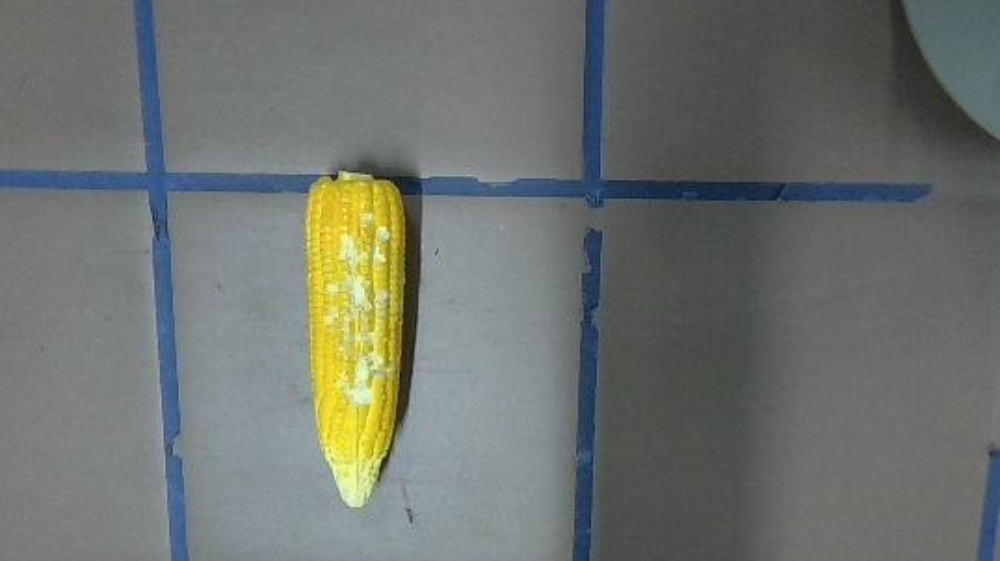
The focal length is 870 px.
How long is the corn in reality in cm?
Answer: about 18.7 centimetres
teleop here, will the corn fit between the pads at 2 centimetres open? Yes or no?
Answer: no
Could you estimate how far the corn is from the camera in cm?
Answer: about 43.2 centimetres
